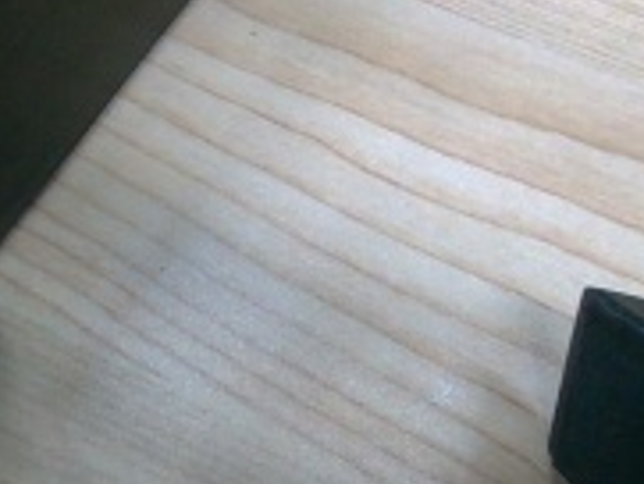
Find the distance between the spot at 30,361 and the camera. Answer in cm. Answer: 10.0 cm
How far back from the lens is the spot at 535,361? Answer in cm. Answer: 11.3 cm
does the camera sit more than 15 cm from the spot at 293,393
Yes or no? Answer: No
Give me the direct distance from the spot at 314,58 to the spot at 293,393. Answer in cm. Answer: 6.1 cm
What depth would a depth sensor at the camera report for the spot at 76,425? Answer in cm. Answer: 9.7 cm
